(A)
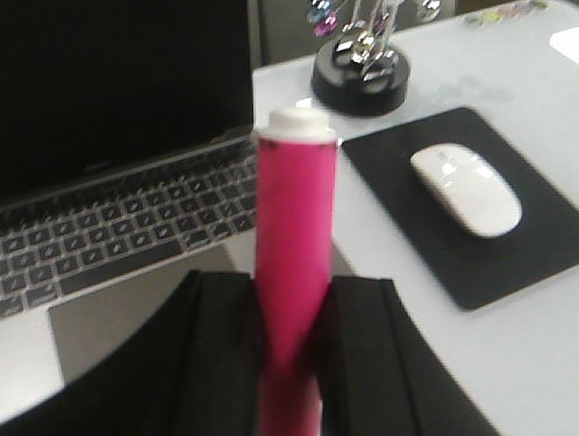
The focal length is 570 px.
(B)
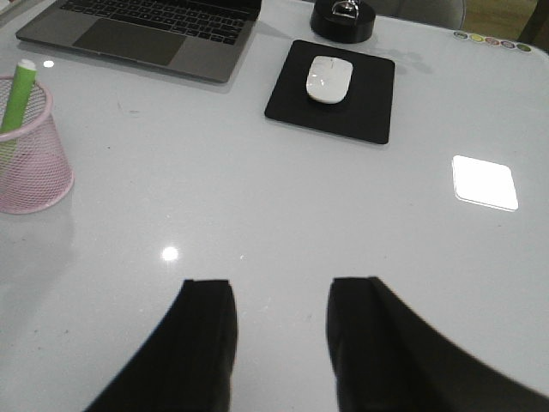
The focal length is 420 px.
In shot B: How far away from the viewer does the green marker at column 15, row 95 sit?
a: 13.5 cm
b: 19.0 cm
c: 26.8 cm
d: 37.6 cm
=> d: 37.6 cm
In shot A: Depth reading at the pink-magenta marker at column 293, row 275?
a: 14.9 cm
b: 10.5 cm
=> b: 10.5 cm
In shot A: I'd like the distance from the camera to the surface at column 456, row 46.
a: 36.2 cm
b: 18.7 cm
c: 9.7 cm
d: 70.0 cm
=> d: 70.0 cm
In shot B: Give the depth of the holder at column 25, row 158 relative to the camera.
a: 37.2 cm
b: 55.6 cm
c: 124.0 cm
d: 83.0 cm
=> a: 37.2 cm
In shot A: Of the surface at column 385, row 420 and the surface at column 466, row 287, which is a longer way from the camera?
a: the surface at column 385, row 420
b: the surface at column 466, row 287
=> b: the surface at column 466, row 287
